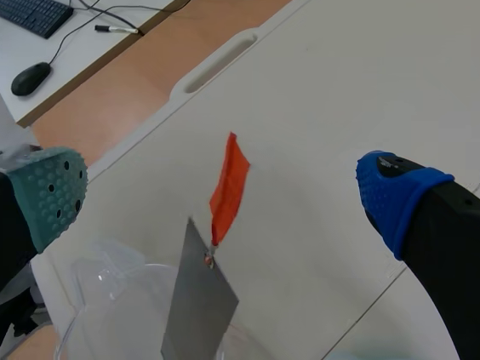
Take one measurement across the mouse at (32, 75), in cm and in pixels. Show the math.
Actual size ~ 10.5 cm
Edge pixels: (14, 94), (46, 62)
Apparent size = sqrt((46 - 14)**2 + (94 - 62)**2) = 45 px
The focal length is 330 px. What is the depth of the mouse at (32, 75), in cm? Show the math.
Depth = focal length * actual size / apparent size = 330 * 10.5 / 45 = 77.0 cm
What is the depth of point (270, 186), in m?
0.286
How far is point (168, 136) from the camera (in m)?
0.333
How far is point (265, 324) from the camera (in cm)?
23.6
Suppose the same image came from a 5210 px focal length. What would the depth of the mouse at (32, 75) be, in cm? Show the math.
Depth = focal length * actual size / apparent size = 5210 * 10.5 / 45 = 1215.7 cm
